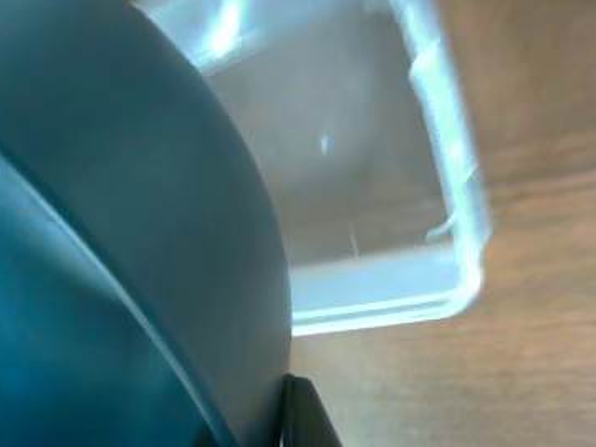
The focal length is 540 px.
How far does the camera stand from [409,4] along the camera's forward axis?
320mm

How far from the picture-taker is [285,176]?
380 millimetres

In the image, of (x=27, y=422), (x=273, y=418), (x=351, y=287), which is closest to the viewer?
(x=273, y=418)

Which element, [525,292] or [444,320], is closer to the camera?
[525,292]

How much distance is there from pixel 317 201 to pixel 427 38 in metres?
0.12

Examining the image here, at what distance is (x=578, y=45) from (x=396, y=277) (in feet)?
0.54

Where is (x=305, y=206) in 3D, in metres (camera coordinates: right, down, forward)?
(0.004, -0.012, 0.376)

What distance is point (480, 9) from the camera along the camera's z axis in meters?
0.30

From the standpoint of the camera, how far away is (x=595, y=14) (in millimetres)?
279

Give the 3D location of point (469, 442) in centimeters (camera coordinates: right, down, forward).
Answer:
(10.8, 14.0, 35.4)

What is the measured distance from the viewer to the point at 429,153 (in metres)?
0.33

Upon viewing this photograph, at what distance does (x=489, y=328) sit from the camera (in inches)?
13.16

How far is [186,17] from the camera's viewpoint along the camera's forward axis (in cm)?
29.4

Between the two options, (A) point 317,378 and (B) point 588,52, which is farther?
(A) point 317,378

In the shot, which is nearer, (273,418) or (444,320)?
(273,418)

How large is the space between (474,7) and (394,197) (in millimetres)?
118

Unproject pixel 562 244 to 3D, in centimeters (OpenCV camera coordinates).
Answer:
(14.3, 1.1, 30.6)

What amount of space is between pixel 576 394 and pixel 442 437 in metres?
0.09

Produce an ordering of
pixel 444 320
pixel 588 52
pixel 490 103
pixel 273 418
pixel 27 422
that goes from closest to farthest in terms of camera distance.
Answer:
pixel 273 418, pixel 27 422, pixel 588 52, pixel 490 103, pixel 444 320

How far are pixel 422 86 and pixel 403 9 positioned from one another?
4.8cm

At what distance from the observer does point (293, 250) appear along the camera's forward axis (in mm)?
387

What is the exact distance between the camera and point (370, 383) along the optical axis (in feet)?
1.25

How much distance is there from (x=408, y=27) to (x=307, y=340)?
225 mm
